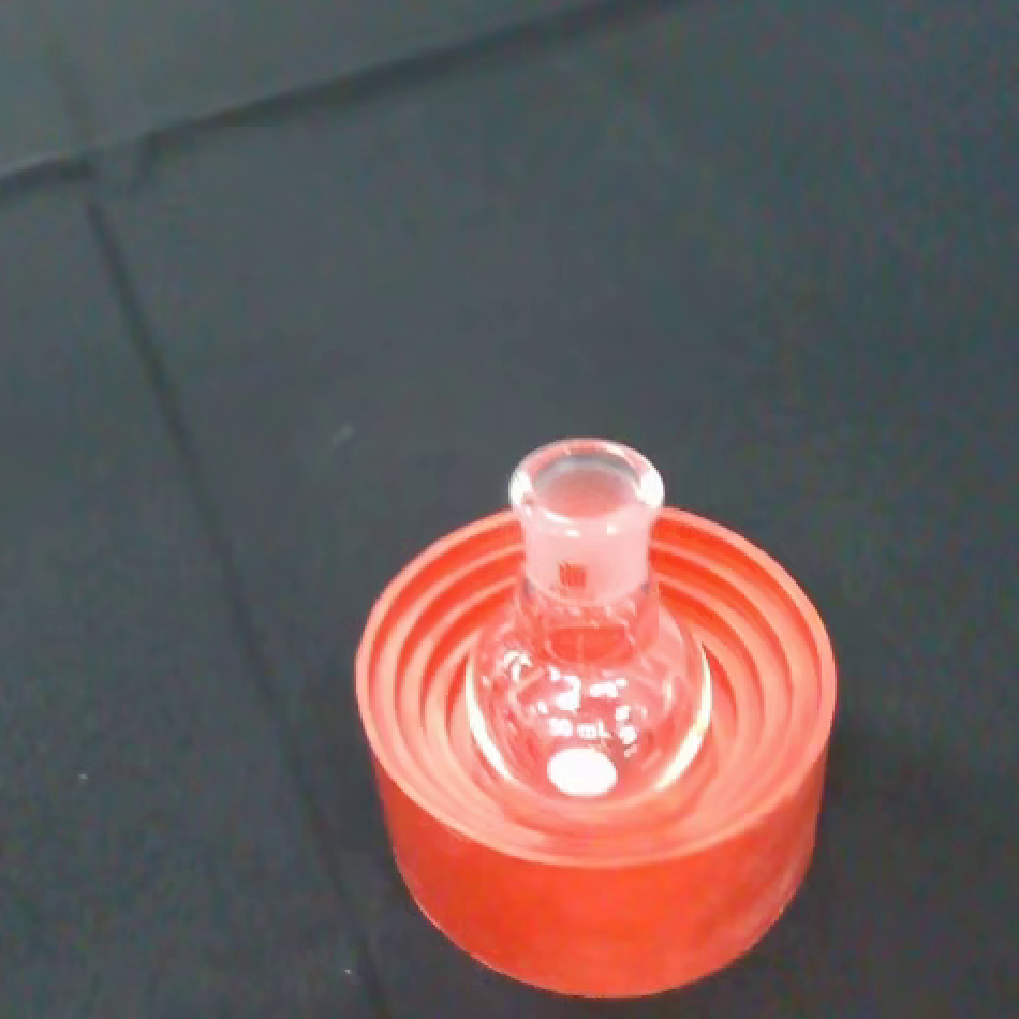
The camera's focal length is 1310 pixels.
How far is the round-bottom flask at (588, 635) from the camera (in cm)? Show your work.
Actual span ≈ 6.8 cm
Edges: (588, 440), (588, 799)
Apparent span = 799 - 440 = 359 px
Distance = focal length · actual span / apparent span = 1310 · 6.8 / 359 = 24.8 cm
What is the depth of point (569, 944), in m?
0.25
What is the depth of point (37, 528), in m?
0.39
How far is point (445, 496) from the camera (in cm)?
37.2
